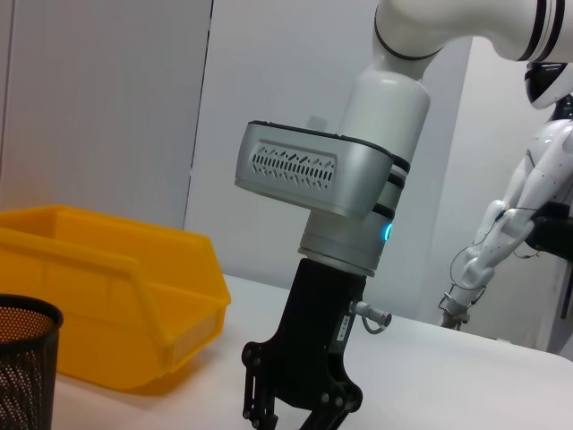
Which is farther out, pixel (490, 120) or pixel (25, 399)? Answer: pixel (490, 120)
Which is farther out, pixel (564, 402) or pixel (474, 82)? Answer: pixel (474, 82)
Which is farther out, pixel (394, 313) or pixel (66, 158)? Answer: pixel (394, 313)
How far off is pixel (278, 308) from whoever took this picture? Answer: 29.6 inches
